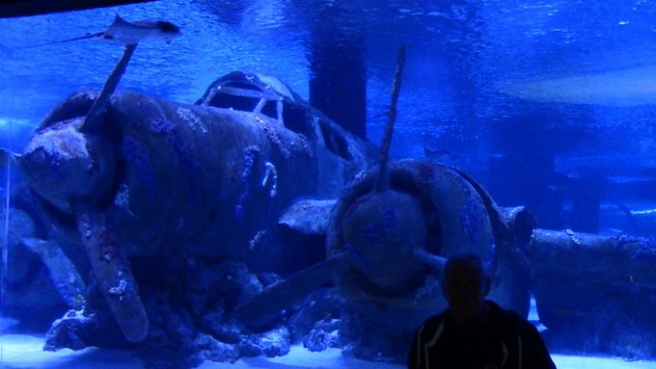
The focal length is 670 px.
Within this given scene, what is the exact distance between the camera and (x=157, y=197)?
7270 mm

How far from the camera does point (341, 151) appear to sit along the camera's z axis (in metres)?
11.6

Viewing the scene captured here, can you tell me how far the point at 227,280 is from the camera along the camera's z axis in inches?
334

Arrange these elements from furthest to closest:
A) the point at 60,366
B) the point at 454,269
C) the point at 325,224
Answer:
the point at 325,224, the point at 60,366, the point at 454,269

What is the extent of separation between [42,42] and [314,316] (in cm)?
1256

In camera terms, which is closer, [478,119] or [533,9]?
[533,9]

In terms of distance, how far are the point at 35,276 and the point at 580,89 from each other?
14.7m

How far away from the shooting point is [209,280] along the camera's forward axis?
27.4 ft

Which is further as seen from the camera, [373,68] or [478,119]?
[478,119]

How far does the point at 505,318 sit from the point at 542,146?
2569 cm

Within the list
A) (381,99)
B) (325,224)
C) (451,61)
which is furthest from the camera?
(381,99)

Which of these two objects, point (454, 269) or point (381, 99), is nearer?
point (454, 269)

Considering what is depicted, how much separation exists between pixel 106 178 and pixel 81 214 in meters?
0.45

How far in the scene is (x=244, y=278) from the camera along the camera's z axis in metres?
8.65

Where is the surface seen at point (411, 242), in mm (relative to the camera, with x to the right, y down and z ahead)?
(886, 615, 7117)

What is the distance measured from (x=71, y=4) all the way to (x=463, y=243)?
4.62 meters

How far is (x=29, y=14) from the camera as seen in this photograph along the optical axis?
16.7 ft

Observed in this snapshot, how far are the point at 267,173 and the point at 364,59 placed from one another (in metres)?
7.42

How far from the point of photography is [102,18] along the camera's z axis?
1466cm

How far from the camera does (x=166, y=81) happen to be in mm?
21984

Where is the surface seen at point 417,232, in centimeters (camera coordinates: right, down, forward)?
(96, 52, 724)

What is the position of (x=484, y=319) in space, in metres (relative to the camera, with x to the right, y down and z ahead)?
(0.55, 0.48, 2.36)

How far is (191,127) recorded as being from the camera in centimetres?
795
